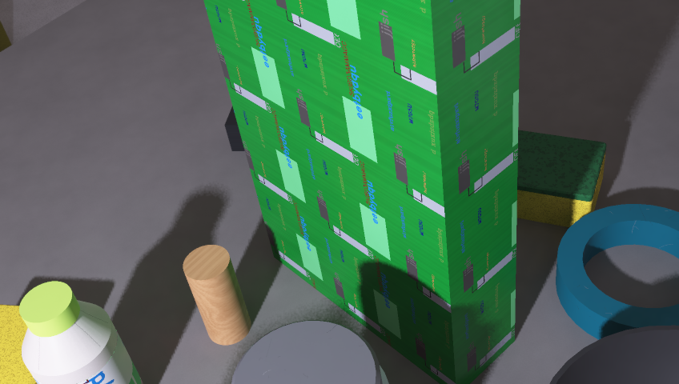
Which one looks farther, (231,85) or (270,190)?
(270,190)

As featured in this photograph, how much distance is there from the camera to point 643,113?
2.249ft

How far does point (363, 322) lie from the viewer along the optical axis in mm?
560

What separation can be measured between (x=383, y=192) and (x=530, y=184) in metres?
0.188

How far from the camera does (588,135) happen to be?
0.674 metres

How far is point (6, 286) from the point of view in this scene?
63.6 centimetres

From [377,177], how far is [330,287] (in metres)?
0.155

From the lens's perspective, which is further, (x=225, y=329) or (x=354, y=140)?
(x=225, y=329)

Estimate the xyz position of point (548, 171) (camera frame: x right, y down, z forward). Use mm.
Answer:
(149, -15, 599)

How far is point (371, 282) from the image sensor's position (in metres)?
0.515

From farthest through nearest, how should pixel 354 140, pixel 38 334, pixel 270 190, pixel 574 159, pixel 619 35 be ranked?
pixel 619 35 → pixel 574 159 → pixel 270 190 → pixel 38 334 → pixel 354 140

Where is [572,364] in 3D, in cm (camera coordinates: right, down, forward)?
(12.7, 9.4, 45.5)

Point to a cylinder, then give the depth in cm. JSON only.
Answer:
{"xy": [217, 294], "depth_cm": 53.2}

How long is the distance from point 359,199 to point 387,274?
5.4 cm

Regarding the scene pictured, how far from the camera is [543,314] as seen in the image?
55.1 cm

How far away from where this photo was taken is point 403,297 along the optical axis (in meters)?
0.492

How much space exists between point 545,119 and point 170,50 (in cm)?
38.8

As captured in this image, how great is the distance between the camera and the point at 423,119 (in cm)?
37.6
